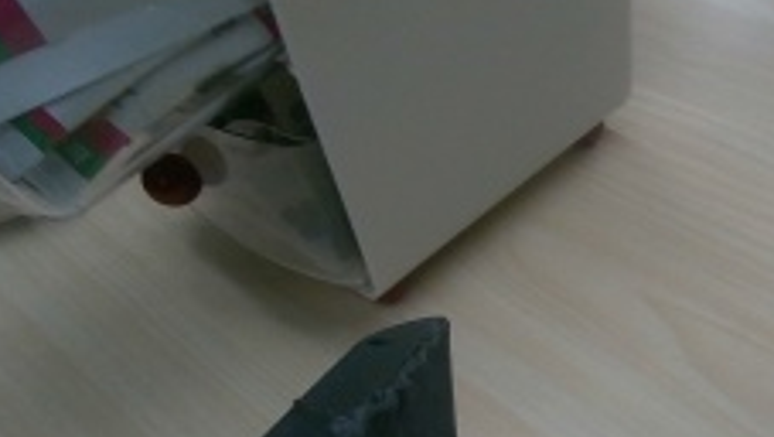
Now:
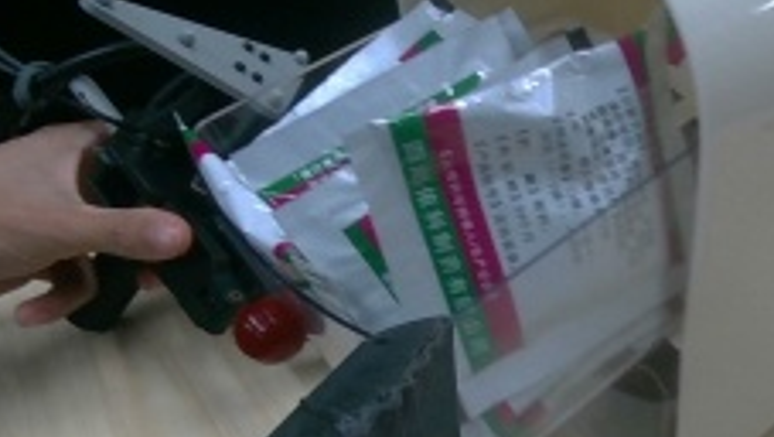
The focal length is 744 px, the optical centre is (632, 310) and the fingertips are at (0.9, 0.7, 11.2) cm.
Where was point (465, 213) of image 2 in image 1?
out of view
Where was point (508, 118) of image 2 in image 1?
out of view
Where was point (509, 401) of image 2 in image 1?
[46, 108]
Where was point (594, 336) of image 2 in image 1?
[155, 40]
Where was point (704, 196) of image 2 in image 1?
out of view
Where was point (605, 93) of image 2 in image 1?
out of view
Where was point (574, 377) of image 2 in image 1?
[148, 92]
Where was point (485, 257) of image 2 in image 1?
out of view
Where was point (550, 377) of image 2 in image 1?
[103, 83]
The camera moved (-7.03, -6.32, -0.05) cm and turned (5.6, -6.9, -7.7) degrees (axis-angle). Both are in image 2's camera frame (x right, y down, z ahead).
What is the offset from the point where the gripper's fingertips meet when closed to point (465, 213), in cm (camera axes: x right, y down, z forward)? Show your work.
Match in image 1: out of view, so can't triangulate
Depth ≈ 15.4 cm
Right of the camera = (x − centre x) × depth ÷ focal length = (465 − 632) × 15.4 ÷ 744 = -3.5 cm
Down from the camera = (y − centre y) × depth ÷ focal length = (213 − 310) × 15.4 ÷ 744 = -2.0 cm
From the fingertips = (right, down, depth) − fingertips = (-3.5, -2.0, 15.4) − (0.9, 0.7, 11.2) = (-4.4, -2.7, 4.2) cm
Would closing now pinch that exact spot? no
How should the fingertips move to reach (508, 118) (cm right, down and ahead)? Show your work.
Match in image 1: out of view, so can't triangulate
Depth ≈ 14.9 cm
Right of the camera = (x − centre x) × depth ÷ focal length = (508 − 632) × 14.9 ÷ 744 = -2.5 cm
Down from the camera = (y − centre y) × depth ÷ focal length = (118 − 310) × 14.9 ÷ 744 = -3.8 cm
From the fingertips = (right, down, depth) − fingertips = (-2.5, -3.8, 14.9) − (0.9, 0.7, 11.2) = (-3.4, -4.5, 3.7) cm
Would closing now pinch that exact spot? no
